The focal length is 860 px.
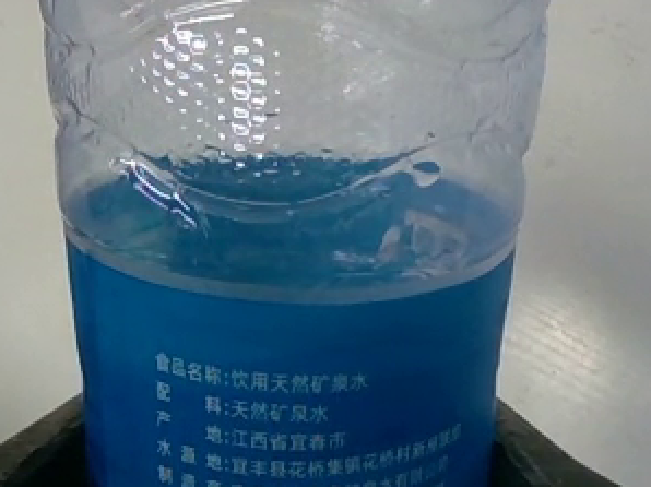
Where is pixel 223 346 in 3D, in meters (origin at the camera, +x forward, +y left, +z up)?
(0.092, 0.011, -0.011)

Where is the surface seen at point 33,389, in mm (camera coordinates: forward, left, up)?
(490, 169, -85)

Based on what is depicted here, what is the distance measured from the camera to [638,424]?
352mm

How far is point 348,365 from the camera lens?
9.3cm

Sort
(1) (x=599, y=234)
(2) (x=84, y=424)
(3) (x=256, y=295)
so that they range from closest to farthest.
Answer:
(3) (x=256, y=295) < (2) (x=84, y=424) < (1) (x=599, y=234)

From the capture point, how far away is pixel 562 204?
0.386 metres

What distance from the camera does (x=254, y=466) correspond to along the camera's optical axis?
9.5 cm

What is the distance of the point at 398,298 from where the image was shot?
0.308 feet

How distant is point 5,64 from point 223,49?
0.504 meters

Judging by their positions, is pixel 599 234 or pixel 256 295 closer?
pixel 256 295

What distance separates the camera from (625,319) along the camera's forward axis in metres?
0.364

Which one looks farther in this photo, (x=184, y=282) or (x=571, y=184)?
(x=571, y=184)

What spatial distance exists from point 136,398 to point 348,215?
0.032m

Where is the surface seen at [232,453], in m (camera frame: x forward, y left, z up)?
(0.095, 0.010, -0.024)

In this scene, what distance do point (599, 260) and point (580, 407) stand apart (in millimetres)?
64

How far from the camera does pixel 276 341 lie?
0.301 ft

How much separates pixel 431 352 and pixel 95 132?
4.8 centimetres

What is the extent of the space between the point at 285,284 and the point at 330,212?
0.010 meters

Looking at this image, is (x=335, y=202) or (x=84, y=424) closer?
(x=335, y=202)

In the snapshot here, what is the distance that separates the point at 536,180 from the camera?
394 millimetres

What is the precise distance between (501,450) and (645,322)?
0.275 m

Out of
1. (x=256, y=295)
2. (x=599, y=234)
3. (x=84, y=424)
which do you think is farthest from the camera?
(x=599, y=234)

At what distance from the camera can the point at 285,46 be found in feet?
0.333
